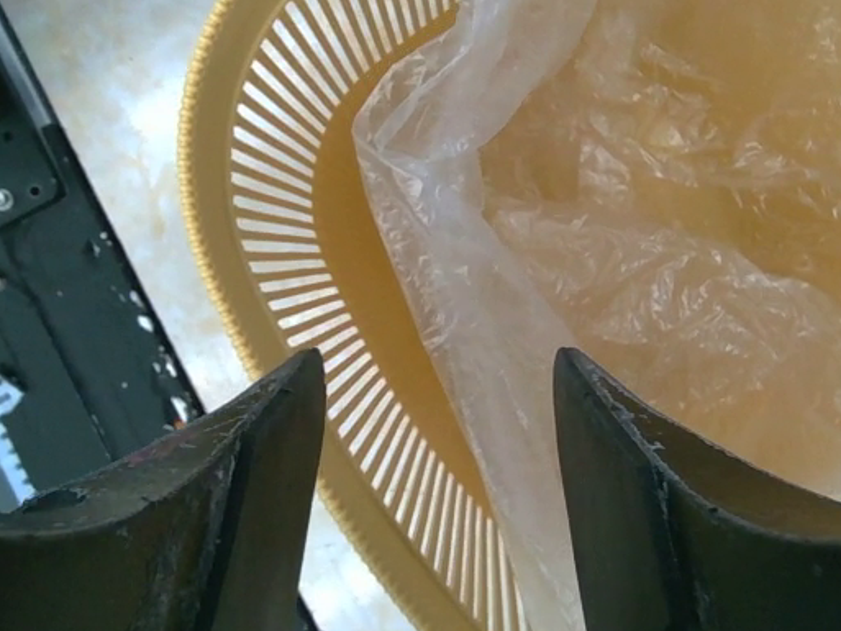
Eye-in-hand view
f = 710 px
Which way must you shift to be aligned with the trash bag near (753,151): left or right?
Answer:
Right.
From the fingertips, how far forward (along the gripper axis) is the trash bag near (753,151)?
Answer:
Approximately 13.8 cm.
